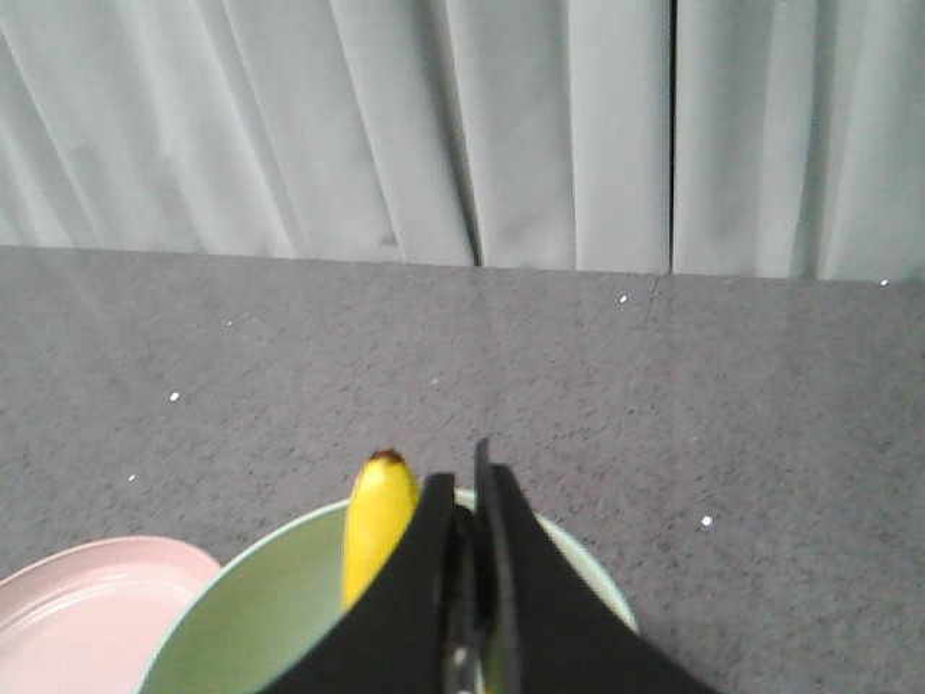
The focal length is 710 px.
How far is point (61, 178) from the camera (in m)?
0.89
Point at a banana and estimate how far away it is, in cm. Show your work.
Location: (383, 498)
Opposite edges: (342, 580), (402, 459)
Span in pixels = sqrt((402 - 342)^2 + (580 - 459)^2) = 135 px
Physical span: about 6.1 cm
Depth = focal length * physical span / span in pixels = 710 * 6.1 / 135 = 32.1 cm
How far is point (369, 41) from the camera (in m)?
0.64
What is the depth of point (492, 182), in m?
0.69
